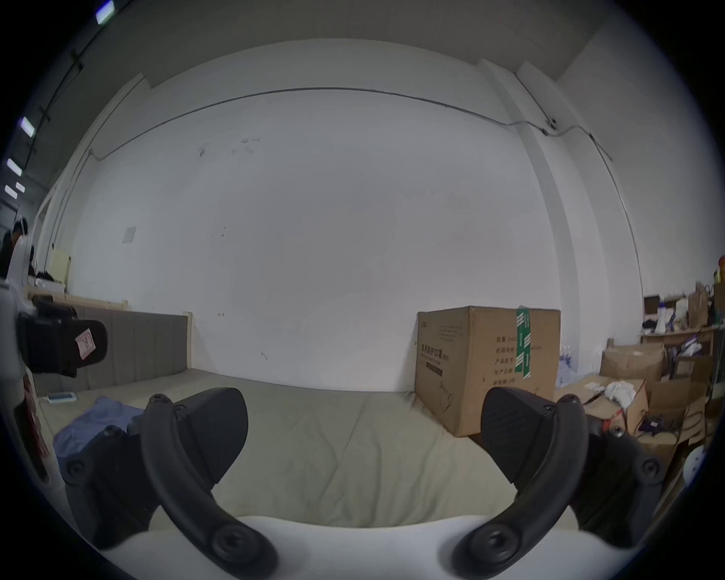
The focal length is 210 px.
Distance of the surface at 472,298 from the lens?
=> 1.33 metres
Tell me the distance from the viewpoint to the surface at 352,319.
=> 1.26 metres
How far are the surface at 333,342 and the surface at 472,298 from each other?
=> 0.95 metres
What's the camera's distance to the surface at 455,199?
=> 1.42 metres
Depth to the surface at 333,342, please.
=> 1.24 metres
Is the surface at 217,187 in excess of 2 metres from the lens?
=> no
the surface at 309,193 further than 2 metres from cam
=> no
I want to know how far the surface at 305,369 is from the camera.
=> 1.20 metres
